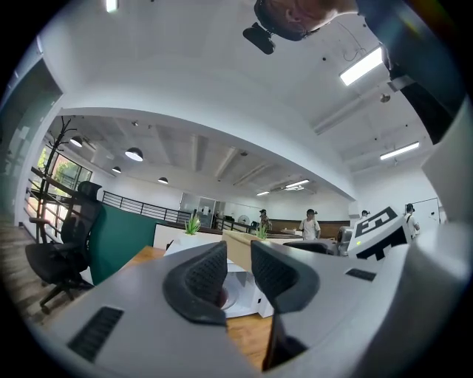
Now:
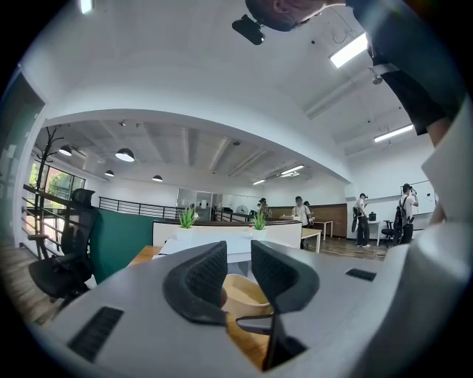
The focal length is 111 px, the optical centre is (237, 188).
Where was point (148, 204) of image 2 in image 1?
[151, 205]
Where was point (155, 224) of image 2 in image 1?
[158, 226]
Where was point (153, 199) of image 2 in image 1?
[157, 200]
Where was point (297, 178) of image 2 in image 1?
[301, 192]
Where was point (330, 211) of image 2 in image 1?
[333, 227]
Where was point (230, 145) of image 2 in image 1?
[238, 155]
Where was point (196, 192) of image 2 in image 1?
[200, 198]
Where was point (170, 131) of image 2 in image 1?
[180, 136]
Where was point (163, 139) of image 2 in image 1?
[173, 143]
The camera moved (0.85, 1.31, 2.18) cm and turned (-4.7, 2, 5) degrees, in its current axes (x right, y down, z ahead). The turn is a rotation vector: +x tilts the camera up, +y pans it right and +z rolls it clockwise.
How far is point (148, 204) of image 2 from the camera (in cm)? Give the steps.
In image 1: (151, 205)
Lens distortion: too large to triangulate
Depth: about 502.5 cm
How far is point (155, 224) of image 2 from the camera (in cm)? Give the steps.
In image 1: (158, 226)
Lens distortion: too large to triangulate
Depth: about 78.5 cm
